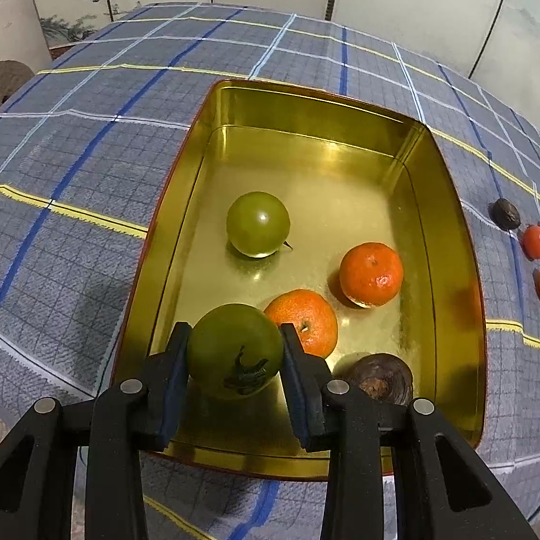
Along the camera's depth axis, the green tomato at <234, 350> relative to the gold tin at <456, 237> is closer.
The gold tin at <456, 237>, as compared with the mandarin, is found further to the right in the image.
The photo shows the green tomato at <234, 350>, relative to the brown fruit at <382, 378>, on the left.
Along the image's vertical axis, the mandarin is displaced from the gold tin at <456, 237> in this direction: down.
